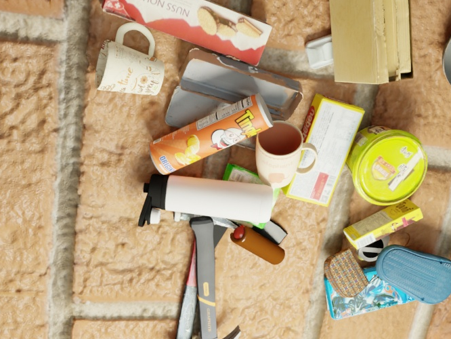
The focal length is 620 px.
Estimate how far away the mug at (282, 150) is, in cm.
110.8
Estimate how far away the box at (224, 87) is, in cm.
109.5
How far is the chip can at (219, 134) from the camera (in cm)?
107.2
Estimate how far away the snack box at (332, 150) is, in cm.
117.1
